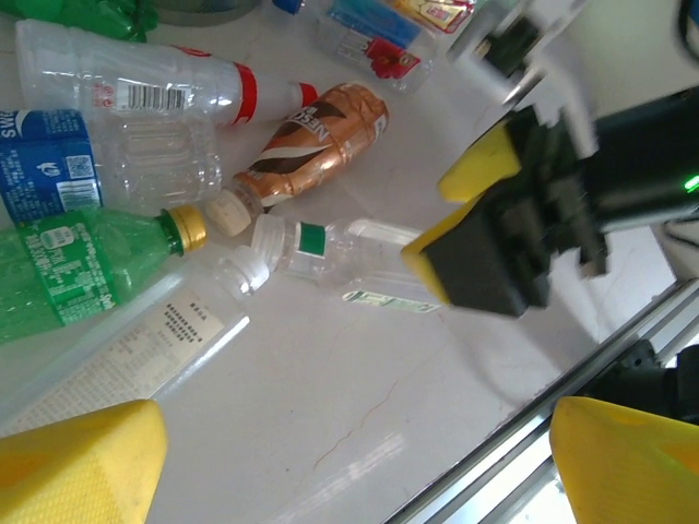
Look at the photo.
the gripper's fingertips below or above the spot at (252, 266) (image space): below
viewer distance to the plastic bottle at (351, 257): 36 cm
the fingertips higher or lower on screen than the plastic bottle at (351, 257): lower
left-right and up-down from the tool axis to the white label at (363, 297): right: 1 cm, down: 10 cm
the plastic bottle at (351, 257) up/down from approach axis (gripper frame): down: 8 cm
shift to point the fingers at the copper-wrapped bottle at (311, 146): left: 3 cm, up: 1 cm
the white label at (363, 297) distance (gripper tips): 24 cm
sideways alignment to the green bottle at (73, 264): left: 14 cm
